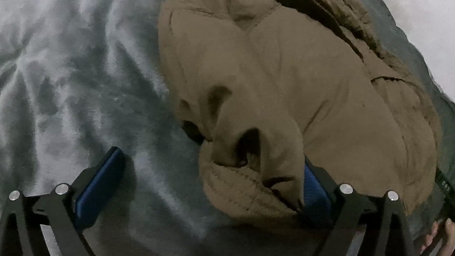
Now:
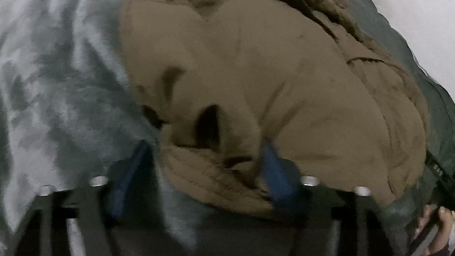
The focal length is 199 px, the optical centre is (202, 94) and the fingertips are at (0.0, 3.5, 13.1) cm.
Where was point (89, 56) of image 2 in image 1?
[124, 63]
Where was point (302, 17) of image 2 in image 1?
[333, 35]
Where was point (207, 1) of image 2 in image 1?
[245, 15]
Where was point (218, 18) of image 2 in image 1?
[258, 35]
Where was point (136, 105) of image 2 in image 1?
[176, 118]
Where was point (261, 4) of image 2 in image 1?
[297, 22]
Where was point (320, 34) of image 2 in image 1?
[348, 52]
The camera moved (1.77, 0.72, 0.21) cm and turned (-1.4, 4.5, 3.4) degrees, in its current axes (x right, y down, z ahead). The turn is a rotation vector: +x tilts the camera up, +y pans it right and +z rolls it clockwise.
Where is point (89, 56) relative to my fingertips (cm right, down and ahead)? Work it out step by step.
Same point in image 1: (124, 63)
Lens distortion: too large to triangulate
Depth ~ 15.5 cm
Right of the camera ~ -10.1 cm
Down from the camera ~ -3.4 cm
From the fingertips = (right, down, depth) - fingertips = (-10.1, -3.4, 15.5) - (0.0, 3.5, 13.1) = (-10.1, -6.9, 2.4) cm
Between the fingers? no
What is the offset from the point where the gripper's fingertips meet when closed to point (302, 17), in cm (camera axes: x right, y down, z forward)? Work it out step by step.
Same point in image 1: (333, 35)
Lens distortion: too large to triangulate
Depth ~ 16.6 cm
Right of the camera ~ 9.8 cm
Down from the camera ~ -7.6 cm
From the fingertips = (right, down, depth) - fingertips = (9.8, -7.6, 16.6) - (0.0, 3.5, 13.1) = (9.8, -11.1, 3.5) cm
Between the fingers? no
